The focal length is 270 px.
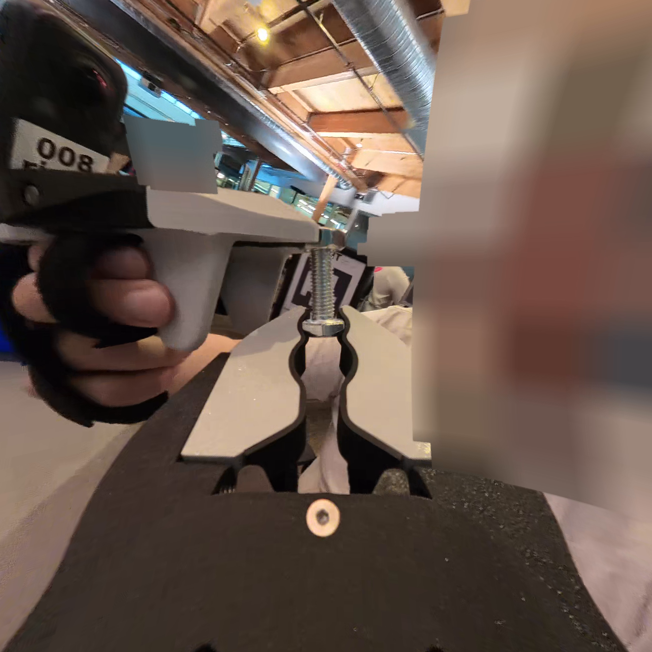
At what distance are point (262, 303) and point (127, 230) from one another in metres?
0.063

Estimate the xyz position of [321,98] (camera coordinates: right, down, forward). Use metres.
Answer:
(-0.074, -3.968, 4.781)

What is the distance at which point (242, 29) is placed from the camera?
3853 mm

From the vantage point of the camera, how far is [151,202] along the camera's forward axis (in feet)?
0.287

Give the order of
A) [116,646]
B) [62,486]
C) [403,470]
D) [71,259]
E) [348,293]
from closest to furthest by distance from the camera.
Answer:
[116,646] → [403,470] → [71,259] → [62,486] → [348,293]

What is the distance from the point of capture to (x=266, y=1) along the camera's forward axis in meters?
3.203

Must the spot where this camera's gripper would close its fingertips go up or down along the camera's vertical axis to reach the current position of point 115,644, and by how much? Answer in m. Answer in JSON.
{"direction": "down", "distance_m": 0.050}

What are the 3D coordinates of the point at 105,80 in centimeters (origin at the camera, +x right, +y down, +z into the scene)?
(-11.3, -12.6, 14.0)

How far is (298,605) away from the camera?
4.0cm

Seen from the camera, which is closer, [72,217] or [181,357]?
[72,217]

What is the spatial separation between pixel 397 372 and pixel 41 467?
1.124ft

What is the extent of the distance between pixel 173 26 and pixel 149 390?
20.079 feet

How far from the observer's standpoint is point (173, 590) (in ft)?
0.134

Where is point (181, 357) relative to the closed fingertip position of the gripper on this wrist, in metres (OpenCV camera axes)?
(-0.076, 0.024, 0.002)

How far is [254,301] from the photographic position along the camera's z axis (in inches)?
5.70

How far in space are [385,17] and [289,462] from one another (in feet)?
9.763

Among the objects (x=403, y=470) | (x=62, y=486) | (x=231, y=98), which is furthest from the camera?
(x=231, y=98)

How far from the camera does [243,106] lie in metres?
4.867

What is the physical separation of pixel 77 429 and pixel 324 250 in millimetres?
355

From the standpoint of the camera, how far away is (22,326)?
11.0 centimetres

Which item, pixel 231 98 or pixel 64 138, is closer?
pixel 64 138

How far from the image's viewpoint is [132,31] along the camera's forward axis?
12.473ft

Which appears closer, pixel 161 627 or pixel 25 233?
pixel 161 627

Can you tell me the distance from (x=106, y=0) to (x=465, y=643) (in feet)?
20.635

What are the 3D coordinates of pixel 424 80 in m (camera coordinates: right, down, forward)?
(0.862, -2.149, 2.399)

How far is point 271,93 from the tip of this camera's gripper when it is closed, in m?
6.317

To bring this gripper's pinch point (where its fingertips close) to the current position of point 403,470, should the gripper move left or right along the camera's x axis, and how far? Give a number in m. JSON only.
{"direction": "right", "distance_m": 0.019}
